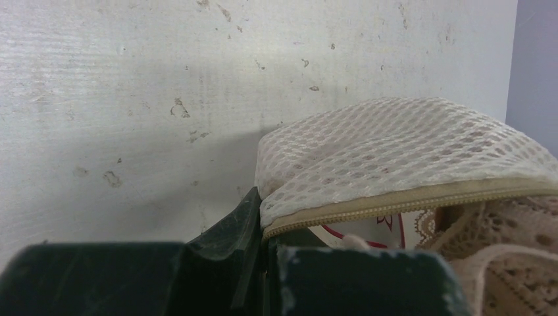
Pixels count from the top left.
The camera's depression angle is 53°.
